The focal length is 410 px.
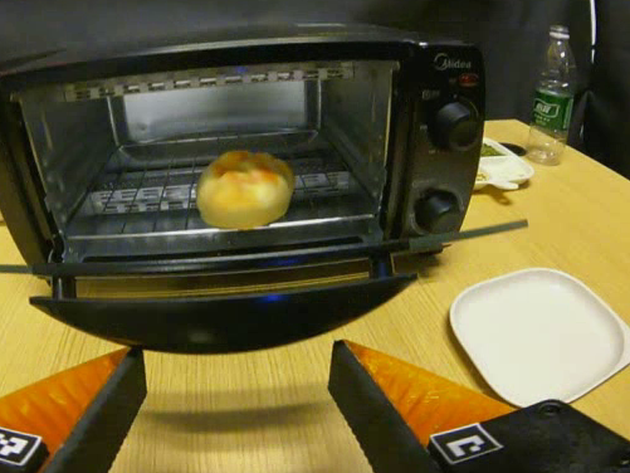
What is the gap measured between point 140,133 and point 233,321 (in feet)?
1.130

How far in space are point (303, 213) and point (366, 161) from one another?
0.211ft

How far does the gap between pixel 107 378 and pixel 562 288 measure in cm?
32.0

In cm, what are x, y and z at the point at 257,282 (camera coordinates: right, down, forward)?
(-4.1, 3.9, 29.2)

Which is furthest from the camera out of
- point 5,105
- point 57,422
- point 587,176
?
point 587,176

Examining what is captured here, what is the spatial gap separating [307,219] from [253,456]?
17.8cm

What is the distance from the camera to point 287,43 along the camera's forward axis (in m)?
0.194

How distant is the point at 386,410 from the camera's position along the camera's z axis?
0.105 m

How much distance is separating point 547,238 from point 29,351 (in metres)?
0.448

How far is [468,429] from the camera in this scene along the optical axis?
8.4 cm

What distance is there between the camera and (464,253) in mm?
333

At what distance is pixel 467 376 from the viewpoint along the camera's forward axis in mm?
229

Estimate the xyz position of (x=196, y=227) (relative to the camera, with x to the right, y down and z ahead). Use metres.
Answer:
(-0.087, -0.007, 0.288)

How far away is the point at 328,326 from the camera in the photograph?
0.384ft

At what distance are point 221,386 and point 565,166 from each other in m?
0.528

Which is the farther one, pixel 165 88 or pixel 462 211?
pixel 462 211

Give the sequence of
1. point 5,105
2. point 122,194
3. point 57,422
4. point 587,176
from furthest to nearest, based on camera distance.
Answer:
point 587,176 > point 122,194 > point 5,105 > point 57,422

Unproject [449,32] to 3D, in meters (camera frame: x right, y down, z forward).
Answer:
(0.268, -0.408, 0.624)

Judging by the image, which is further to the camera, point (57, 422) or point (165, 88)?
point (165, 88)

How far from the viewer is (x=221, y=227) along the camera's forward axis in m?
0.262

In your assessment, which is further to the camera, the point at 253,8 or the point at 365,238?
the point at 253,8

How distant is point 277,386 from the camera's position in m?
0.223

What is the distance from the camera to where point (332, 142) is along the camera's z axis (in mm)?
376
